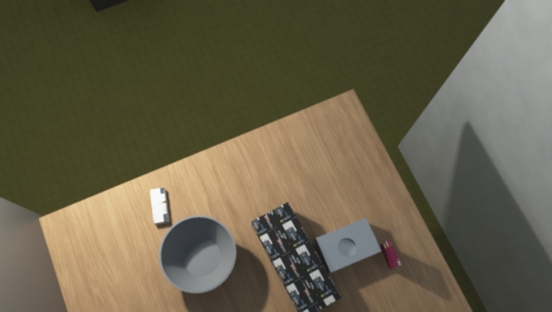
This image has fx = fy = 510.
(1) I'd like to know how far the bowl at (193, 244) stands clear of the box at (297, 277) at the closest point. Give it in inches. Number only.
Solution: 1.8
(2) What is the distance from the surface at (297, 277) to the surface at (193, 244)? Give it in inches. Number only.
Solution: 8.8
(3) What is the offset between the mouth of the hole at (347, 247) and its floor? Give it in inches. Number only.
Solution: 0.7
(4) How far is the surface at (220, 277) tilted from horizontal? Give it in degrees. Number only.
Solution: 64
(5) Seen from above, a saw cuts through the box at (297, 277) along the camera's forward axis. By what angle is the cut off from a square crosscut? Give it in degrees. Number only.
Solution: 62
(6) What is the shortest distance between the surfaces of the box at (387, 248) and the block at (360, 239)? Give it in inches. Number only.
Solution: 0.4
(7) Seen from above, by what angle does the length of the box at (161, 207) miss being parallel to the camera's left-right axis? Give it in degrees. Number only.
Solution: 80
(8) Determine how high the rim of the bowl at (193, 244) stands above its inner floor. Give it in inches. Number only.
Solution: 2.4
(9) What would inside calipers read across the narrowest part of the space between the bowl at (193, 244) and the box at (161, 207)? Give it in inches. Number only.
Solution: 1.7
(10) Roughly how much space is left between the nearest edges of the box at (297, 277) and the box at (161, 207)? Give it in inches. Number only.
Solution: 6.7
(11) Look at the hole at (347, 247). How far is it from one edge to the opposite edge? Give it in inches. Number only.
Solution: 1.4
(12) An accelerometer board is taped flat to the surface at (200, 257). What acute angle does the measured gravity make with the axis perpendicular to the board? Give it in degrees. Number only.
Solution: 0
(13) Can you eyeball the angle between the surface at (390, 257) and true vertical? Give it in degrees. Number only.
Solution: 1
